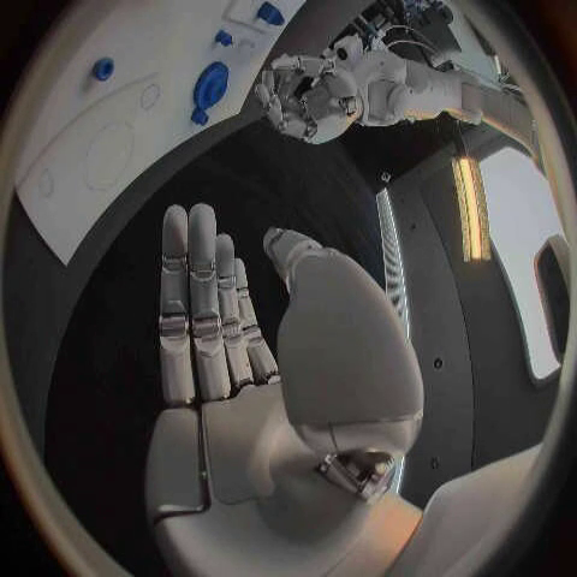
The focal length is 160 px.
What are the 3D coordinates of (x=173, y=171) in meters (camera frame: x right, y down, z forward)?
(-0.189, -0.161, 0.209)

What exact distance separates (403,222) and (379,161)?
1.02 meters

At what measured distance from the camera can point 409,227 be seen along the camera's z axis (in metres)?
1.92

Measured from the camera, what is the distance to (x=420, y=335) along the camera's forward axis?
4.575 feet

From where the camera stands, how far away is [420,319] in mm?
1456

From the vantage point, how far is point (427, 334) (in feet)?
4.36

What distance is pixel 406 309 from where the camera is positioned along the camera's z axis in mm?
1641

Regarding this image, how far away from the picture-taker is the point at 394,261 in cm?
199.0

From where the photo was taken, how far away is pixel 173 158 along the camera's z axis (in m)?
0.19

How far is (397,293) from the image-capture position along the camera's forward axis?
181.7 centimetres

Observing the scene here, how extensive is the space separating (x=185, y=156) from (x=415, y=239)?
2.58 metres

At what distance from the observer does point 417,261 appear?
1.68 m

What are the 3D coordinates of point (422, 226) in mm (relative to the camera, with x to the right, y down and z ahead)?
(1965, -712, 1736)

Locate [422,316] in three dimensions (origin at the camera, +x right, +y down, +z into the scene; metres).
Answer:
(1.580, 0.255, 1.441)
